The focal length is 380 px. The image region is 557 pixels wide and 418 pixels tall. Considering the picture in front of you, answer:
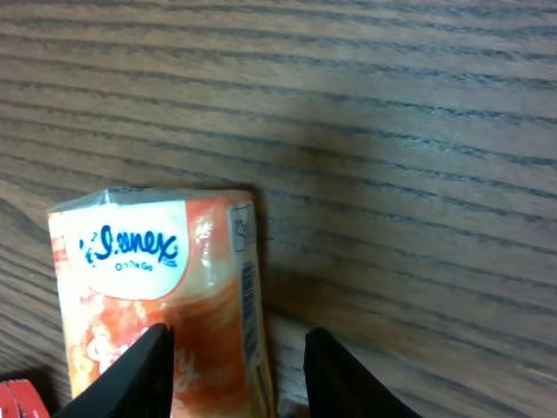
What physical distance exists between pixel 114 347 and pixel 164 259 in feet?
0.095

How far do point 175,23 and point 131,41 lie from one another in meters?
0.015

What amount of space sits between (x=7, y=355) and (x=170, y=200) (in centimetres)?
9.9

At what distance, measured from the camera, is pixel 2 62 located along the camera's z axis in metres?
0.120

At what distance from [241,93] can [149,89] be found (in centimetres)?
3.0

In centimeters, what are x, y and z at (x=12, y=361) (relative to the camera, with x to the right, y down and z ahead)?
(-9.8, 5.6, 12.8)

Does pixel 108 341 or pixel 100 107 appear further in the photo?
pixel 100 107

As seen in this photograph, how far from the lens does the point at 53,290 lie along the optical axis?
124 millimetres

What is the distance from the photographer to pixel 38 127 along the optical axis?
0.394ft

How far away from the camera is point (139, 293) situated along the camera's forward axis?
0.302 feet

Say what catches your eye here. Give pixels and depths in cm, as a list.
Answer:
- pack (153, 279): 9.1 cm

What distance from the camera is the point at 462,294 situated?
0.106 metres

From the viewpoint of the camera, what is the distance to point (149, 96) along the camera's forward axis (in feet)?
0.374

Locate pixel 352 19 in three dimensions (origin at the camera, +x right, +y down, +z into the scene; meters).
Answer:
(0.020, -0.052, 0.104)

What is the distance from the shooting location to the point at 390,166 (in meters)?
0.106

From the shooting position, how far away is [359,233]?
0.108 metres
